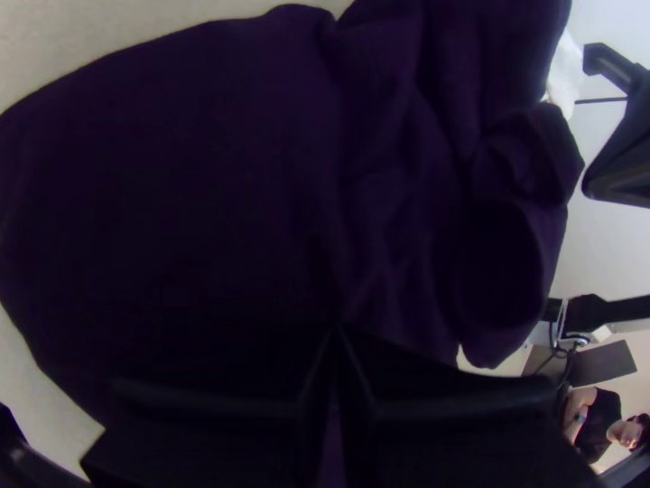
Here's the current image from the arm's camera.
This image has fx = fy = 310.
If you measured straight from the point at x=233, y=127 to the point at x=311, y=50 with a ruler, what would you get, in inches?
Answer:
About 1.7 in.
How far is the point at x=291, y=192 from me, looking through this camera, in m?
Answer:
About 0.106 m.
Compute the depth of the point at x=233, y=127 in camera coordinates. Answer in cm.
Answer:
About 9.6 cm.
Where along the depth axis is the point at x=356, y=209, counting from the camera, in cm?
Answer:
About 11.8 cm.
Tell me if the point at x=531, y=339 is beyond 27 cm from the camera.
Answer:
Yes.
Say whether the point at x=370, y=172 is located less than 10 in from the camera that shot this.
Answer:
Yes.
